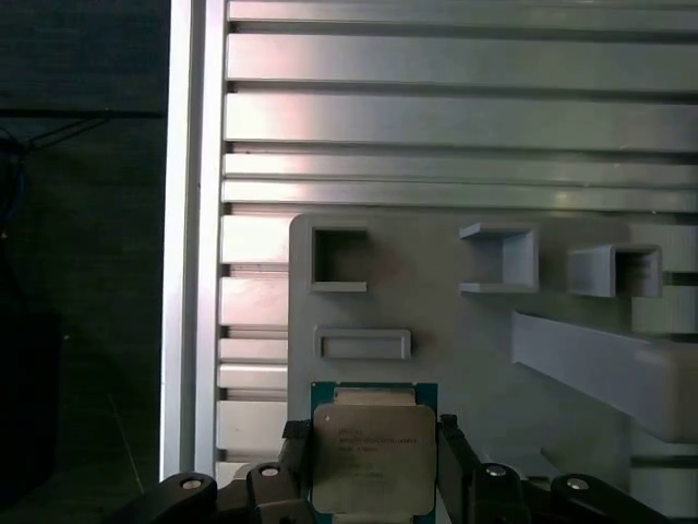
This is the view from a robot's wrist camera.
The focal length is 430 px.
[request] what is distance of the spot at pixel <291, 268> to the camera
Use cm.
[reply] 27.4
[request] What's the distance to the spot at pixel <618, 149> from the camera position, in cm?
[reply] 28.2
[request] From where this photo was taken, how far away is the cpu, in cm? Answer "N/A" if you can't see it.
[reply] 14.9
